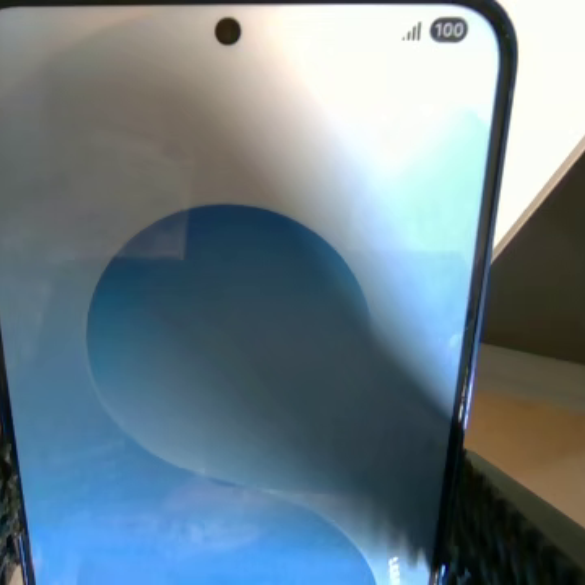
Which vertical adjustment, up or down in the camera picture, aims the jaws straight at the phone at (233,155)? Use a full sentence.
Aiming the end effector at the phone requires, in the camera image, a move up.
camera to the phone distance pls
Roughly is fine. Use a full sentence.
The phone lies at roughly 74 millimetres from the camera.
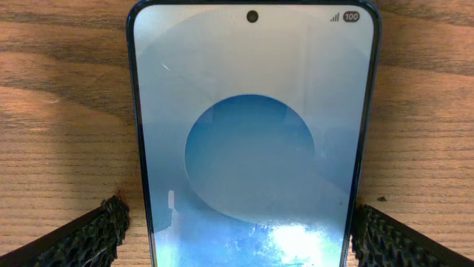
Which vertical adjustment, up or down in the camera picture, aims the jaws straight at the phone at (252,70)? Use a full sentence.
Aiming the end effector at the phone requires, in the camera image, a move up.
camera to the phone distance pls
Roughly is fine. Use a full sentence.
The phone lies at roughly 74 millimetres from the camera.
